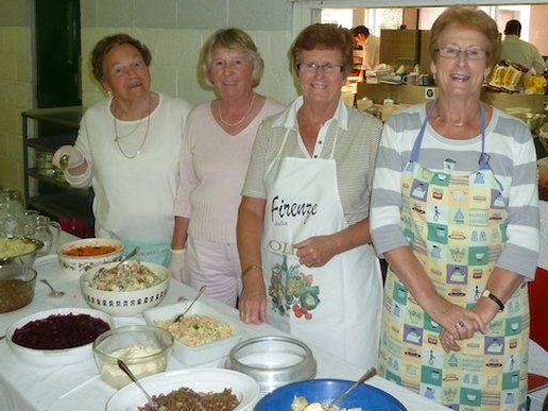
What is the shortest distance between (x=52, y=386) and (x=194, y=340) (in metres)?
0.35

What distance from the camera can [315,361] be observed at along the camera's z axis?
1720 millimetres

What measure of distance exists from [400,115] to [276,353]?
0.77 meters

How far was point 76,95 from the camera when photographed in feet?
18.4

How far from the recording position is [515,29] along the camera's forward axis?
6.40 m

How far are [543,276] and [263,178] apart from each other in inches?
38.6

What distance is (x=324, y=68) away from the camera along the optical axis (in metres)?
2.12

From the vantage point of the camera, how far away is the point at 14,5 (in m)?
5.96

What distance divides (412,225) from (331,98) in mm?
477

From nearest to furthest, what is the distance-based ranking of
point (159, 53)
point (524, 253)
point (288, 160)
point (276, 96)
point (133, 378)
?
point (133, 378), point (524, 253), point (288, 160), point (276, 96), point (159, 53)

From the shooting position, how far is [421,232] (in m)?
1.95

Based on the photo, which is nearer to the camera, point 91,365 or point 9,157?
point 91,365

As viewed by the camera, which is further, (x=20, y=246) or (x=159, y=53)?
(x=159, y=53)

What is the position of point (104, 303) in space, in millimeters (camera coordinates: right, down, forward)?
(-484, 279, 2026)

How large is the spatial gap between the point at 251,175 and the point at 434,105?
0.63 meters

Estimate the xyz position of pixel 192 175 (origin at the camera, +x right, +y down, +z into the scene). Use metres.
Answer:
(-0.31, -0.11, 2.68)

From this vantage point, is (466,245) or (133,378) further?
(466,245)

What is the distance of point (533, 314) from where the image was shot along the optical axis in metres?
2.34

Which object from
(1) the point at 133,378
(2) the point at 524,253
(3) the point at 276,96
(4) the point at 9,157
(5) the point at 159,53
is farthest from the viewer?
(4) the point at 9,157

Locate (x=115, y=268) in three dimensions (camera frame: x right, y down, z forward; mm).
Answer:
(-487, 192, 2174)

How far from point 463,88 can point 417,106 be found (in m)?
0.19

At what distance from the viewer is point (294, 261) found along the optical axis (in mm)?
2190

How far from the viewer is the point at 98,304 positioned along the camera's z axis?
204 cm
